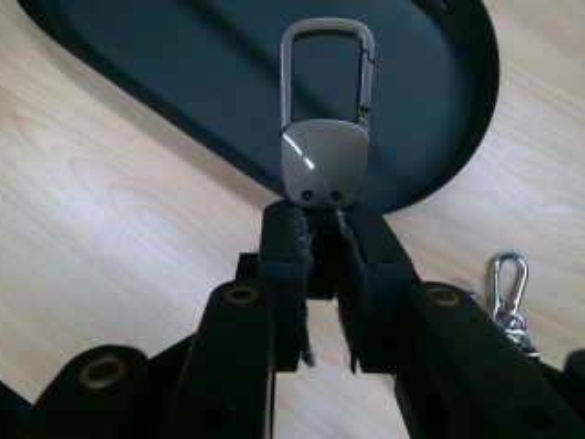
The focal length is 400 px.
Operator: depth from camera for the black oval tray at pixel x=174, y=74
Roughly is fine.
Robot: 240 mm, roughly.
Operator: What's the distance to the surface at x=384, y=183 from the camera position? Roughly is fine.
Robot: Close to 239 mm.
Operator: How far off is the surface at x=112, y=291 from whoever took this picture? Roughly is fine.
Robot: Around 243 mm.
Operator: Say which is more distant from the camera: the surface at x=498, y=185 or the surface at x=103, y=421.
Robot: I think the surface at x=498, y=185.
Operator: Roughly how far is the surface at x=297, y=417 from the black oval tray at pixel x=174, y=74 in the actual scene? Roughly is fine.
Robot: Around 222 mm, point to point.
